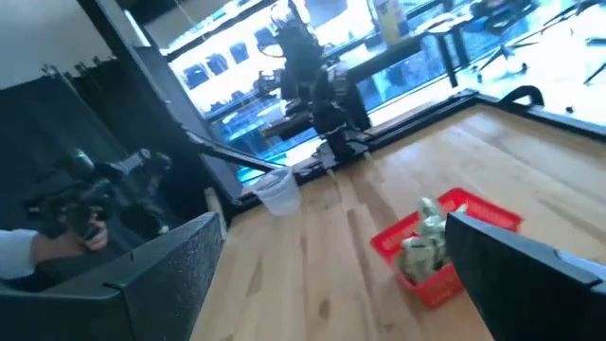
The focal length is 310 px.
Prompt: Give the lateral move that would center the gripper on the red basket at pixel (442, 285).
A: 14 centimeters left
B: 14 centimeters right
Response: B

Prompt: Determine the axial distance between the fingertips and the red basket.
A: 9 centimeters
B: 18 centimeters
Response: B

Prompt: Tell me whether the red basket is above or below the gripper axis in the wrist view, and how far.
A: 18 centimeters up
B: 18 centimeters down
Response: B

